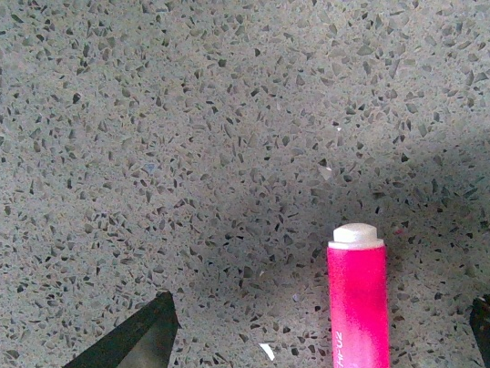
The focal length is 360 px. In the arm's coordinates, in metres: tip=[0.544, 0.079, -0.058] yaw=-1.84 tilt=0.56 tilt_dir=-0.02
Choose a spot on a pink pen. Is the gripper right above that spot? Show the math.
Pink pen: at (357, 284)
Where the gripper would land: (318, 298)
Gap right in the picture ≈ 0.011 m
Gap up in the picture ≈ 0.006 m
Picture right, in the arm's axes = (cos(yaw), sin(yaw)) = (cos(-1.84), sin(-1.84)) = (-0.266, -0.964)
Picture up, in the arm's axes = (-sin(yaw), cos(yaw)) = (0.964, -0.266)
Move = gap right × picture right + gap up × picture up = 0.011 × (-0.266, -0.964) + 0.006 × (0.964, -0.266) = (0.003, -0.012) m
New position = tip + move = (0.544, 0.079) + (0.003, -0.012) = (0.547, 0.067) m
Length of the move = √(0.003² + (-0.012)²) = 0.012 m
Lined up (within 0.02 m)? 0.012 < 0.02, so yes
